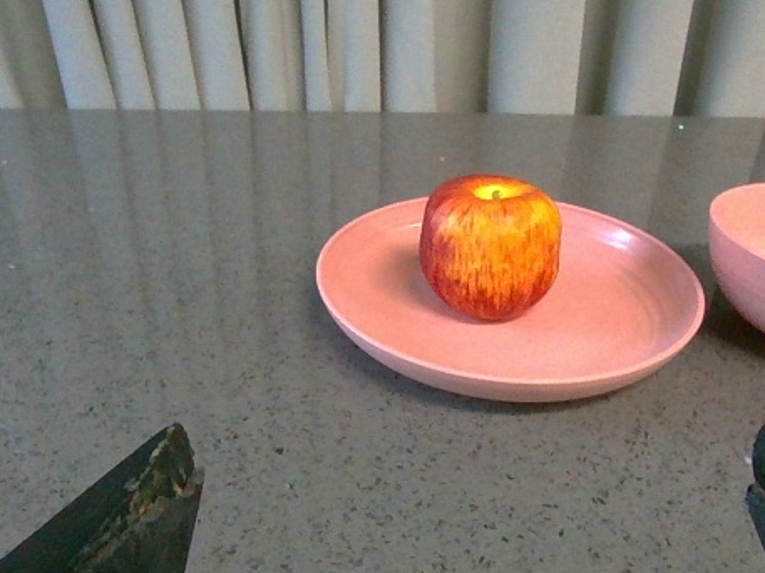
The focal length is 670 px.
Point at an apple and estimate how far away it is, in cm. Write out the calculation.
Pixel: (491, 245)
Opposite edges: (483, 321), (495, 175)
Span in pixels = sqrt((495 - 483)**2 + (321 - 175)**2) = 146 px
Real span ~ 7.3 cm
Depth = focal length * real span / span in pixels = 670 * 7.3 / 146 = 33.5 cm
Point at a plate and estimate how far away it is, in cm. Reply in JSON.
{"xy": [621, 334], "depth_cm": 32.9}
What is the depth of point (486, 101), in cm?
74.5
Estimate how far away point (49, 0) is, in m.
0.65
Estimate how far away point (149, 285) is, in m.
0.38
